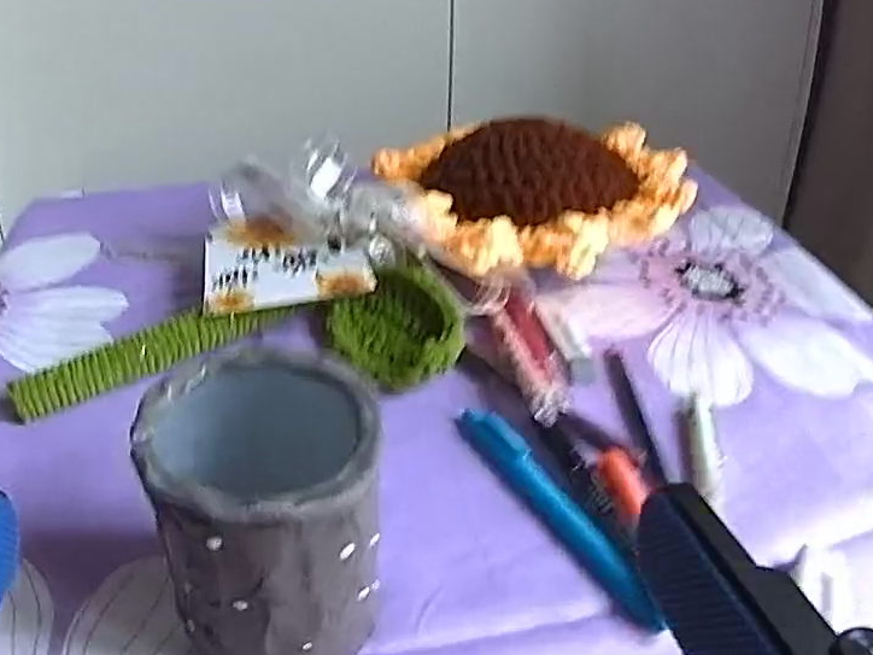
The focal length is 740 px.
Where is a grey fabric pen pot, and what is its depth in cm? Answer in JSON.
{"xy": [255, 451], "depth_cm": 23.0}
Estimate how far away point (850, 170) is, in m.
0.86
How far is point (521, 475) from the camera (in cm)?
30.8
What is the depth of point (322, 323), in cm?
41.7
